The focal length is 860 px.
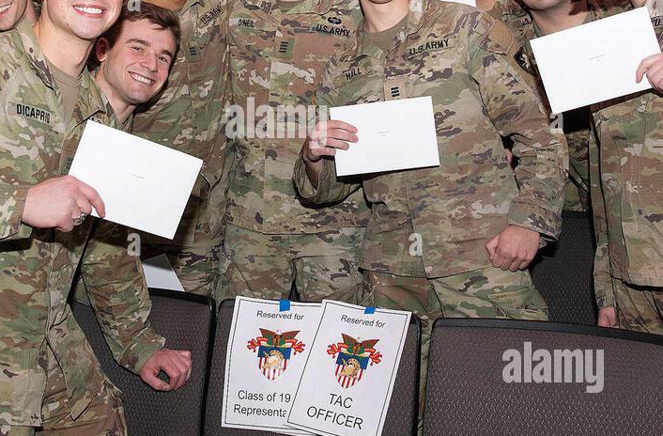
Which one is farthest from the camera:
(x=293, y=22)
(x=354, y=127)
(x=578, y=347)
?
(x=293, y=22)

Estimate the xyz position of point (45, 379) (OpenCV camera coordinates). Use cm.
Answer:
(-62, 35, 186)

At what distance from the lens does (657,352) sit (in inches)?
74.7

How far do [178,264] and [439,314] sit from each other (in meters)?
1.12

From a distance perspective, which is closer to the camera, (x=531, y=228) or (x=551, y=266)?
(x=531, y=228)

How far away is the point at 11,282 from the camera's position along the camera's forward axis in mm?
1758

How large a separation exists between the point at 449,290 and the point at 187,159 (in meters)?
0.94

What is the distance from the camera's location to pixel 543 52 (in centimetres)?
207

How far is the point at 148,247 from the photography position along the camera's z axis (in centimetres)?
305

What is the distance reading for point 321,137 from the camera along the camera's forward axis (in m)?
2.36

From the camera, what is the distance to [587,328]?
1.95m

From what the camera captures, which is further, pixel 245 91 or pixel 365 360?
pixel 245 91

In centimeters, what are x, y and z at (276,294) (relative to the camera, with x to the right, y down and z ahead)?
(-18, 25, 287)

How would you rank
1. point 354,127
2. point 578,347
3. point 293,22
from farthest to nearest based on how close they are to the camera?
point 293,22
point 354,127
point 578,347

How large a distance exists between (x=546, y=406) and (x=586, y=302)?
3.67 ft

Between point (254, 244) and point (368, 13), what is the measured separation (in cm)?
85

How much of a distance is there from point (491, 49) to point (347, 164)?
0.52 meters

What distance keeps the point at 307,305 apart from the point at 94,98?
727mm

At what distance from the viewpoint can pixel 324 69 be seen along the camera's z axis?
277 centimetres

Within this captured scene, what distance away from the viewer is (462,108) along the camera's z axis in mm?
2394

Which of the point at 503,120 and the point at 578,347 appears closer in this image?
the point at 578,347

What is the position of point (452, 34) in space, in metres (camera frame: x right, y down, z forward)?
(0.34, -0.51, 2.41)

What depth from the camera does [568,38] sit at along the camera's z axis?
2068 millimetres
